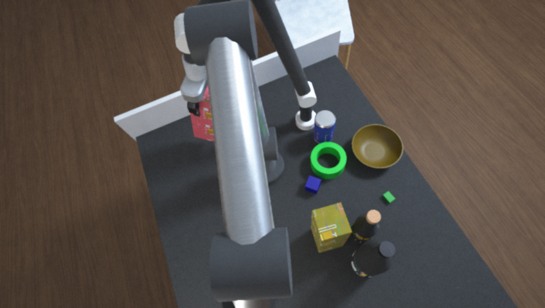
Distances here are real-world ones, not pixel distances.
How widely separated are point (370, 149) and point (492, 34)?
1881 mm

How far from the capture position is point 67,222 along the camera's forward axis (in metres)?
1.879

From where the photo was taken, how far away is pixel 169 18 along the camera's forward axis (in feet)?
8.483

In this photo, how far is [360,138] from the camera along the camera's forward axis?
1.016m

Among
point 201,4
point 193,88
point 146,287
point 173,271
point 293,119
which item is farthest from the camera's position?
point 146,287

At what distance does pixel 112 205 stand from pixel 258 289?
1.803m

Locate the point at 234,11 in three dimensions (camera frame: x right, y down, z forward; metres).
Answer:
(-0.059, -0.221, 0.466)

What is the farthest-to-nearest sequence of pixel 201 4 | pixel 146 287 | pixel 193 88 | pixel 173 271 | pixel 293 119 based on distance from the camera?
pixel 146 287, pixel 293 119, pixel 173 271, pixel 193 88, pixel 201 4

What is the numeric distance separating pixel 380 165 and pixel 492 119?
138.1 centimetres

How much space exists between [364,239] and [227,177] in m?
0.513

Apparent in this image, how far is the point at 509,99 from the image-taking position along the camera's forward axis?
191.6cm

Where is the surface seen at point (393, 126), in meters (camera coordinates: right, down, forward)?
(0.767, -0.174, 1.922)

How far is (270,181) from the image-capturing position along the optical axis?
97.1 centimetres

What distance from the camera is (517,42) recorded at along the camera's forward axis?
2097mm

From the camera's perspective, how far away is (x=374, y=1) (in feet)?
7.921

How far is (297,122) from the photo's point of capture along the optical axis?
1054 millimetres

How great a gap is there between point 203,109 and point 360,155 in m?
0.522

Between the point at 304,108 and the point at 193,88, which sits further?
the point at 304,108

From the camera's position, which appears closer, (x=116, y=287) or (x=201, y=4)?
(x=201, y=4)

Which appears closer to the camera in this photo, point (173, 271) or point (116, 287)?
point (173, 271)

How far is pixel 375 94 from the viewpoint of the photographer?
2038 millimetres

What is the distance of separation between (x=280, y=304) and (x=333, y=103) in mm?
693

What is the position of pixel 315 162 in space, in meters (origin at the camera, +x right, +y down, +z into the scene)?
(0.137, 0.026, 0.966)
